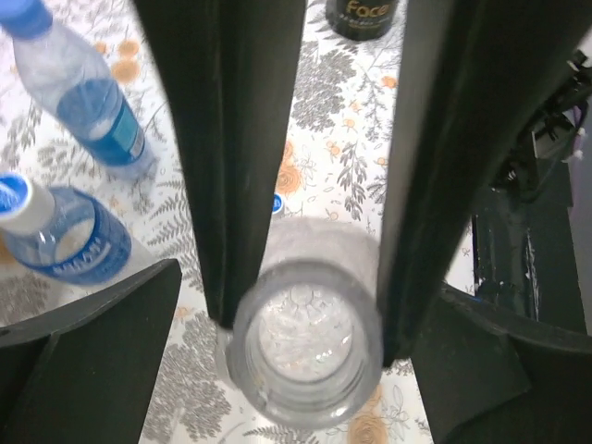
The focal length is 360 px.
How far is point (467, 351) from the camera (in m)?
0.09
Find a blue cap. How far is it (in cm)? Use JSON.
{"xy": [25, 18], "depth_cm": 23.5}
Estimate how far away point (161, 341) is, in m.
0.13
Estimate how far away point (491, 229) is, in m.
0.44
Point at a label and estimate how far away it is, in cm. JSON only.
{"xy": [104, 256], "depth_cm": 26.3}
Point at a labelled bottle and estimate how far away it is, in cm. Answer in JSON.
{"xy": [58, 230], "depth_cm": 22.5}
